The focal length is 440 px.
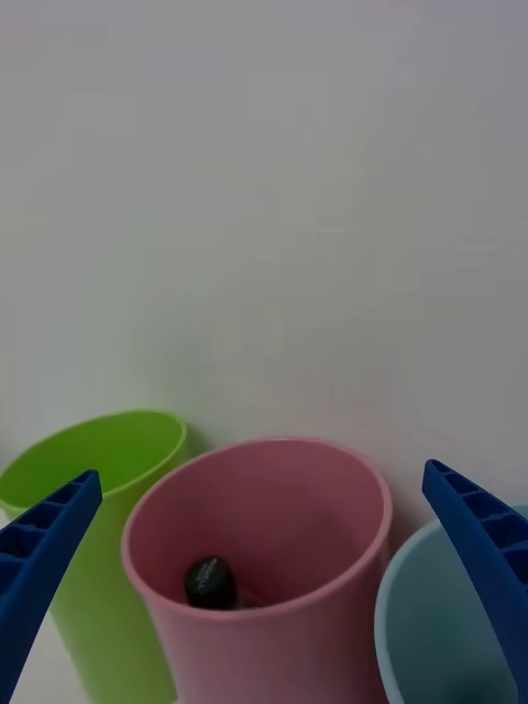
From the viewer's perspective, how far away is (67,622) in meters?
0.34

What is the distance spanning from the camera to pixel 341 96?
0.850 feet

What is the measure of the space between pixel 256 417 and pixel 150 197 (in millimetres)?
214

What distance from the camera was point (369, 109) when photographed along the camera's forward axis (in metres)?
0.25

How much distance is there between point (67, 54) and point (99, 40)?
4.5 cm

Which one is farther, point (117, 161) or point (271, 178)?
point (117, 161)

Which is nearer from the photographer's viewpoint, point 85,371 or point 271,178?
point 271,178

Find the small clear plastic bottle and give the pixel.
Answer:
(209, 583)

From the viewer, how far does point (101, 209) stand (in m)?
0.42

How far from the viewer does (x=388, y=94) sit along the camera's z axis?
0.24 meters

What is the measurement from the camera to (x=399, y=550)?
8.55 inches

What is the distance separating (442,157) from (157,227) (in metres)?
0.24

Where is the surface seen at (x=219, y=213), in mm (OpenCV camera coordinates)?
(-31, -111, 338)

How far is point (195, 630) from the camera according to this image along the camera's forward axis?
206 millimetres

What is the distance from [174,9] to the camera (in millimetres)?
312

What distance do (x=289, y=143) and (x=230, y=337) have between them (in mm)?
157

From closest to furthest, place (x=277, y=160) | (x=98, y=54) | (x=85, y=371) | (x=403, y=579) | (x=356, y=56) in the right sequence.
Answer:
(x=403, y=579), (x=356, y=56), (x=277, y=160), (x=98, y=54), (x=85, y=371)

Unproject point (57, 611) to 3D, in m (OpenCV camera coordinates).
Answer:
(-0.160, 0.203, 0.338)
